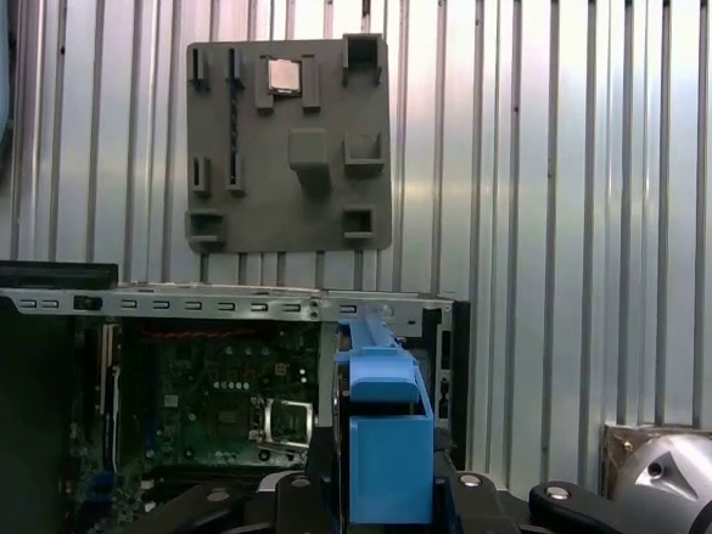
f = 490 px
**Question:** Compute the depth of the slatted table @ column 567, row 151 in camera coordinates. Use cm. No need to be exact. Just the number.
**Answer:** 51

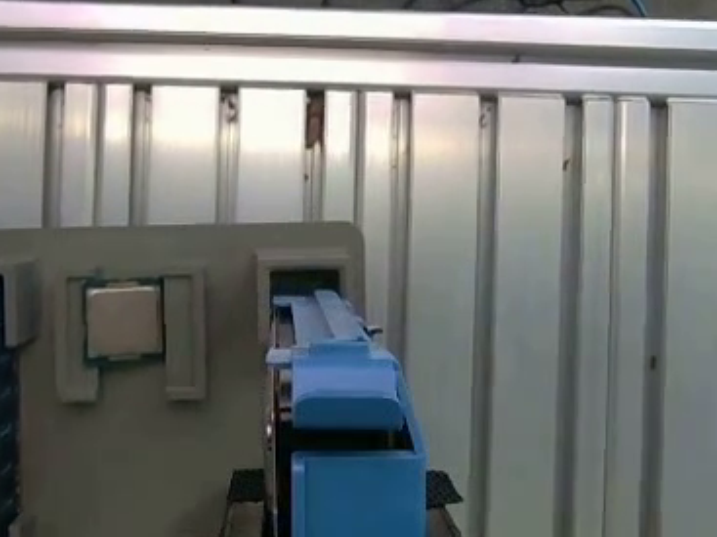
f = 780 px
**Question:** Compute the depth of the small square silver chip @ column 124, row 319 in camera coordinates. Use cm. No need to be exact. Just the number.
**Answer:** 33

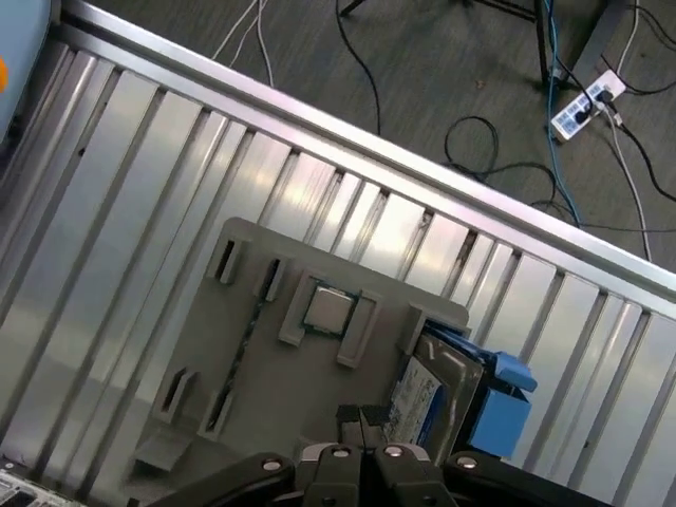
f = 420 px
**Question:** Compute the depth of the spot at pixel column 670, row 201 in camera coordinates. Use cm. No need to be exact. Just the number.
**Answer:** 122

